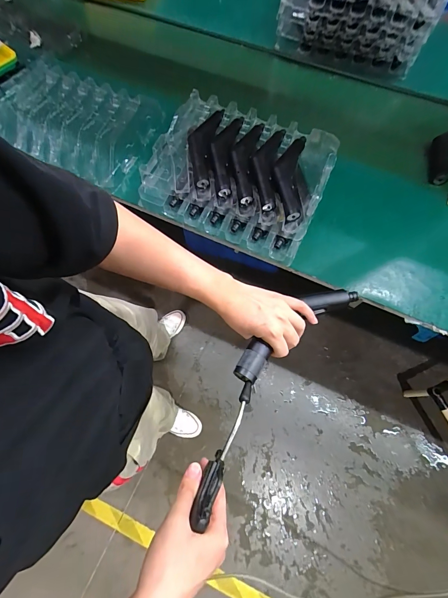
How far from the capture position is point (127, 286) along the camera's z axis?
1325 millimetres

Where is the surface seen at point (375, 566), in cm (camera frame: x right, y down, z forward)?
(51.2, 90.1, 100.3)

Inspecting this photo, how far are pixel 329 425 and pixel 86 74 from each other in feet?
4.619

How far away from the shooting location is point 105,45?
36.46 inches

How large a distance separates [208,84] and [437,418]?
1.459 meters

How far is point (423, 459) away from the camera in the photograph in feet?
3.698

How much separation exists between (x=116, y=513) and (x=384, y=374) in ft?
3.829

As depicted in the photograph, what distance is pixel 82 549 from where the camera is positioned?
3.497 ft

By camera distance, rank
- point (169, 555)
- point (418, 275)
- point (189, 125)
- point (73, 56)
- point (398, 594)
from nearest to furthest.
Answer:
point (169, 555)
point (418, 275)
point (189, 125)
point (73, 56)
point (398, 594)

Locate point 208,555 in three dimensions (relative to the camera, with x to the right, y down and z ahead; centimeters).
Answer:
(-1.4, 24.3, 28.1)

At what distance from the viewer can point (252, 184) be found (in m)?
0.644

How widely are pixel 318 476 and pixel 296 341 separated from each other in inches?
37.69

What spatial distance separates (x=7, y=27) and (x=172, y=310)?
1030 mm

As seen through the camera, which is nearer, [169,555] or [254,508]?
[169,555]

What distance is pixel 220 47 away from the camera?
0.886 metres

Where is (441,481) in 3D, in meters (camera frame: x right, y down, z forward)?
(0.801, 0.671, 1.096)

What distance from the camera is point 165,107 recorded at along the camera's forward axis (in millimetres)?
742

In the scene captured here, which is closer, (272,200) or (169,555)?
(169,555)

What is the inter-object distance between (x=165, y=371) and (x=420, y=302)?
957mm

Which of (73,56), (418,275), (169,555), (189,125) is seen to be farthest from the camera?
(73,56)

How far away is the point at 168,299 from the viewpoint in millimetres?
1320

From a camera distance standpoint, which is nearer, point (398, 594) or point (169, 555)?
point (169, 555)

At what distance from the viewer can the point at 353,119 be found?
0.846m
